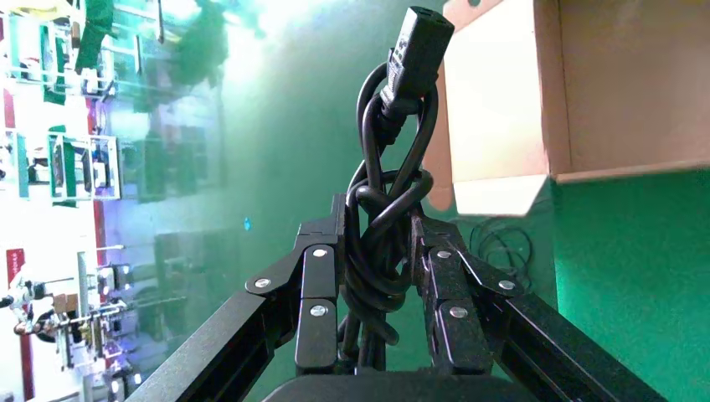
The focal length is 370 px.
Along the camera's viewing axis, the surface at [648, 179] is 38.1 cm out.
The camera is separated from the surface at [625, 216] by 39.6 cm.
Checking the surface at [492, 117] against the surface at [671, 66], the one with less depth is the surface at [671, 66].
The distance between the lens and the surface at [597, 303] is 41.8 cm.
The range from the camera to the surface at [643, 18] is 37.8 cm.
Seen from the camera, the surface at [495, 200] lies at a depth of 48.0 cm.
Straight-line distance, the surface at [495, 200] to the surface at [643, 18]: 24.5 cm.
